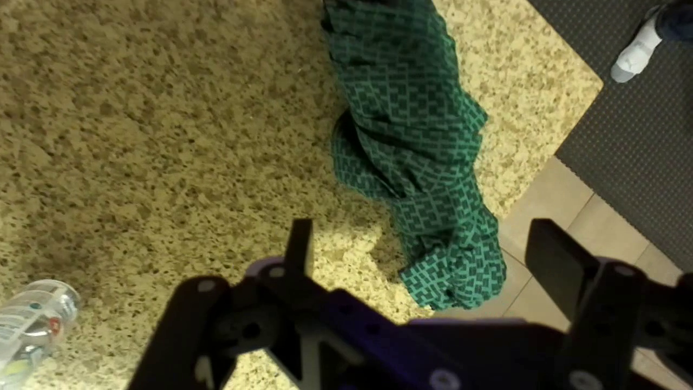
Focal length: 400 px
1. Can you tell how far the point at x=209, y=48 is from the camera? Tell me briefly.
Around 23.2 centimetres.
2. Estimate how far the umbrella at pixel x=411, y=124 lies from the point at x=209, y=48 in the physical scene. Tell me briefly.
12.6 centimetres or so.
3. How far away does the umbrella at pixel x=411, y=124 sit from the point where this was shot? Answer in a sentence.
I'd say 21.1 centimetres.
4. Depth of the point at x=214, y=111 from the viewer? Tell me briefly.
Maybe 24.1 centimetres.
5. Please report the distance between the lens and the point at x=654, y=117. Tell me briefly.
Depth: 134.8 centimetres.
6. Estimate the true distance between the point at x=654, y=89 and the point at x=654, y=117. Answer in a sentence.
It's about 9.7 centimetres.
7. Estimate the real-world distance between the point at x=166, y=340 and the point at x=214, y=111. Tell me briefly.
About 17.9 centimetres.
